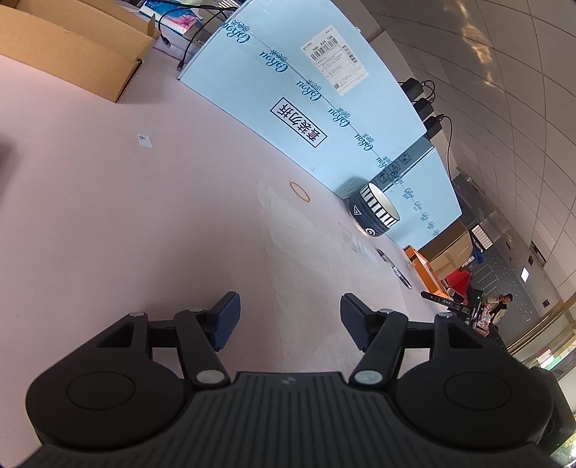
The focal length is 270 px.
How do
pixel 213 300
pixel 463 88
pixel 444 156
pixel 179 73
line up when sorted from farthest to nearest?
pixel 444 156 > pixel 463 88 > pixel 179 73 > pixel 213 300

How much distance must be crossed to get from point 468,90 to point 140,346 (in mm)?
4251

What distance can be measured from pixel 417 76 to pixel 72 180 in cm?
544.0

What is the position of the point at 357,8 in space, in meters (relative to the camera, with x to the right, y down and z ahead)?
(1.097, -3.586, 3.057)

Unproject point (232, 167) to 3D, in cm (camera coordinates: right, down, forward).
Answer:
(-6.7, -8.0, 31.1)

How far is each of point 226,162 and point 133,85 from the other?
159 mm

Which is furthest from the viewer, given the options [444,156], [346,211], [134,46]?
[444,156]

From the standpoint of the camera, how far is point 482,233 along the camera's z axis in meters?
5.346

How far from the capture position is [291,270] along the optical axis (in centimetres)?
25.9

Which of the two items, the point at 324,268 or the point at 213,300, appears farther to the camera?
the point at 324,268

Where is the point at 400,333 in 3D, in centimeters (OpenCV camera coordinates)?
(3.8, 3.3, 8.1)

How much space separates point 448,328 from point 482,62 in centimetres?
341.6

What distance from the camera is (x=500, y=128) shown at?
2.665m

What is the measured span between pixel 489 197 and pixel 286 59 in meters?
6.745

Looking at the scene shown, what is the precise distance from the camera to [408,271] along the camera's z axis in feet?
2.451

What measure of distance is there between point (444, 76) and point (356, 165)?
4.004 meters

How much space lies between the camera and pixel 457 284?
5.183ft

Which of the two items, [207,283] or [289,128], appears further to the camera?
[289,128]

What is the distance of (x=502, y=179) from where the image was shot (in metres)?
3.765

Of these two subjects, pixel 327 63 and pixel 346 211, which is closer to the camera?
pixel 327 63

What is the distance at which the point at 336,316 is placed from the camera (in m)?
0.266

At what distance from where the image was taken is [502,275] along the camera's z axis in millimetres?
4651

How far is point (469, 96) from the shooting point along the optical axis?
2.864 meters
